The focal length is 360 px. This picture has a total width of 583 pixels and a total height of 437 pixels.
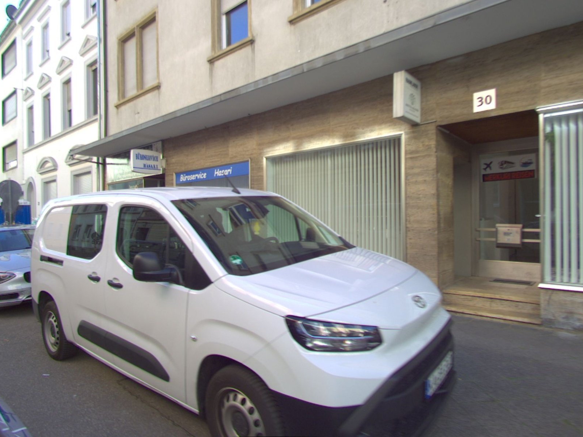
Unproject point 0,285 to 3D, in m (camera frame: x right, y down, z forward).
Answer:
(-4.56, 1.02, 5.52)

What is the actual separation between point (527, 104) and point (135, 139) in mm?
8864

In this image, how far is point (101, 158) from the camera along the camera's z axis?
12486mm

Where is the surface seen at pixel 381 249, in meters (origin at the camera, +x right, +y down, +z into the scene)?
(0.76, 0.25, 3.11)

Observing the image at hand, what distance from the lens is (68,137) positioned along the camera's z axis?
14.7 metres

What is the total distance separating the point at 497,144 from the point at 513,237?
1.55m

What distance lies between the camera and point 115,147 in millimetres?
10654

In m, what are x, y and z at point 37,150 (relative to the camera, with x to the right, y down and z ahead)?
(-12.48, -3.25, 17.36)

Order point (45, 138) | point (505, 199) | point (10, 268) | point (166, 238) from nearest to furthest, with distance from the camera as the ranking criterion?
point (166, 238), point (10, 268), point (505, 199), point (45, 138)

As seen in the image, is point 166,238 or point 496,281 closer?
point 166,238

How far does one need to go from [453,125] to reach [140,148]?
8501mm

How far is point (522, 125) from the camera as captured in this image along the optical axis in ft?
19.7

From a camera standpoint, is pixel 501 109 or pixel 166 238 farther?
pixel 501 109

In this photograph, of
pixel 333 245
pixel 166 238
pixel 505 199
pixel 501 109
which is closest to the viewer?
pixel 333 245

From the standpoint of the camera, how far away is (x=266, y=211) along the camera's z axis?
9.65ft

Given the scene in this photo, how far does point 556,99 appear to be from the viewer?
14.3 feet

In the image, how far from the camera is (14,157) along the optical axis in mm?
20297

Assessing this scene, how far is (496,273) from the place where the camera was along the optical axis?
640cm

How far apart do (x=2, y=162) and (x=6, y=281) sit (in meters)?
21.0

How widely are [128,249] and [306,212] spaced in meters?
3.03

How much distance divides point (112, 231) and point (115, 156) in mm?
9826

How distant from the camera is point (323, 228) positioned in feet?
10.5

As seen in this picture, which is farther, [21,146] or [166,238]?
[21,146]
